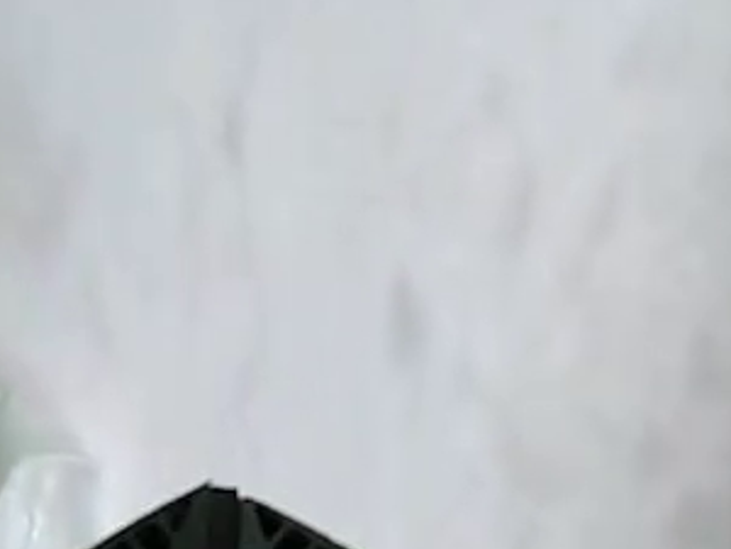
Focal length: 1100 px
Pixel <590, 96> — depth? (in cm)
19.6 cm.
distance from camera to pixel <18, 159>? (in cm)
18.7 cm.
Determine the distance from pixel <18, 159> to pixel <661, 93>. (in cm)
11.1 cm.
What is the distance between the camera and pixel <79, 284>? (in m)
0.190 m.
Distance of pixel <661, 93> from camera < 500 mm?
Yep.
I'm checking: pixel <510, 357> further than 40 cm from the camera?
Nope.
